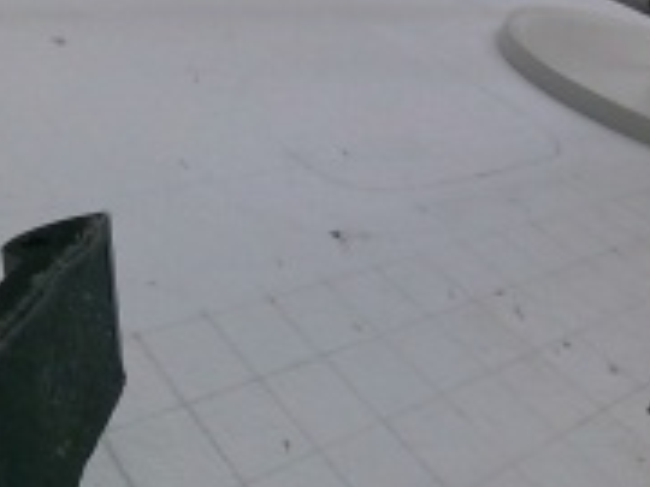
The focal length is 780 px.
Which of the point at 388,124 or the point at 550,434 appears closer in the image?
the point at 550,434

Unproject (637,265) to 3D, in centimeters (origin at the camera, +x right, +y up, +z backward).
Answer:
(11.2, -0.8, -28.1)

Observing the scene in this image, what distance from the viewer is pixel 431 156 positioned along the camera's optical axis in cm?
31.6

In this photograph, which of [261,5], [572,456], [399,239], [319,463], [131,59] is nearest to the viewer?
[319,463]

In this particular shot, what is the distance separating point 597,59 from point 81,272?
432 mm

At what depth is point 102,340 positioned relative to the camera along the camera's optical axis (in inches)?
3.67

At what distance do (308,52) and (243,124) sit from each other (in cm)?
10.9

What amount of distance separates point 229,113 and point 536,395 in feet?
0.53

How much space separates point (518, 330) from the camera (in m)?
0.23

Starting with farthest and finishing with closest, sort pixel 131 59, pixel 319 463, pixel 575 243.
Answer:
pixel 131 59, pixel 575 243, pixel 319 463

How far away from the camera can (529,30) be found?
0.48 m

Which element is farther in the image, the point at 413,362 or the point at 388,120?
the point at 388,120

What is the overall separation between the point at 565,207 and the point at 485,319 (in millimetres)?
103

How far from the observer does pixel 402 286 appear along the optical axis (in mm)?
230

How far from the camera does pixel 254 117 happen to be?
307 millimetres

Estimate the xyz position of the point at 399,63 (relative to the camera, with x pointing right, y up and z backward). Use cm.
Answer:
(3.9, 9.5, -41.1)

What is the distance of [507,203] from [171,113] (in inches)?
5.15

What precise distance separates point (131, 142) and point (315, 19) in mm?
214

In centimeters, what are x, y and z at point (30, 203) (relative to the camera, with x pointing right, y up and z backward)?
(-8.2, 1.1, -21.6)

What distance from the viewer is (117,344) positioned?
9.8 centimetres

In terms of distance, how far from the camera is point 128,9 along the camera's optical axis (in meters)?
0.38

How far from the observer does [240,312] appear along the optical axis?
200mm

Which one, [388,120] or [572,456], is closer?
[572,456]
